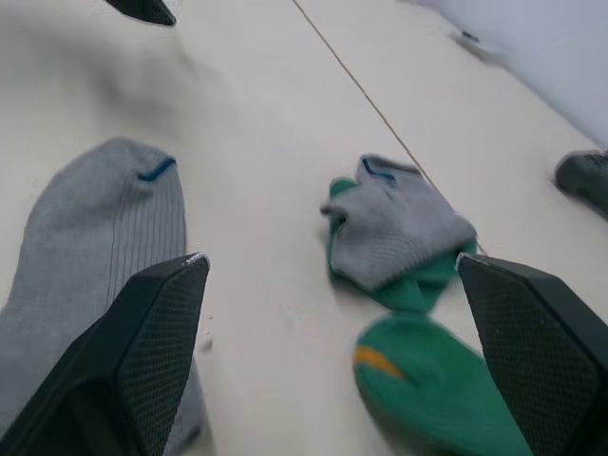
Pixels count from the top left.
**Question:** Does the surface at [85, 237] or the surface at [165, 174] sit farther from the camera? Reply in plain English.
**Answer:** Seen from the camera, of the surface at [85, 237] and the surface at [165, 174] the further one is the surface at [165, 174].

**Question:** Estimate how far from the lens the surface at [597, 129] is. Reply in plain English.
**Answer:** From the lens, the surface at [597, 129] is about 22.7 in away.

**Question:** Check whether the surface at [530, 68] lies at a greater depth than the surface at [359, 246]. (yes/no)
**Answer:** Yes.

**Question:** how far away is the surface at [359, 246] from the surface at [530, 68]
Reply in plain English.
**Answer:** The Euclidean distance from the surface at [530, 68] to the surface at [359, 246] measures 25.7 in.

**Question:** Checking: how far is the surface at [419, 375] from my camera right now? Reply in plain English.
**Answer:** From where the picture was taken, the surface at [419, 375] is about 7.7 in away.

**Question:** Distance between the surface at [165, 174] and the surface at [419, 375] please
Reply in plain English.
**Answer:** The vector from the surface at [165, 174] to the surface at [419, 375] has a length of 7.6 in.

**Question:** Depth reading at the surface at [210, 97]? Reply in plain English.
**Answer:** The range from the camera to the surface at [210, 97] is 12.7 in.

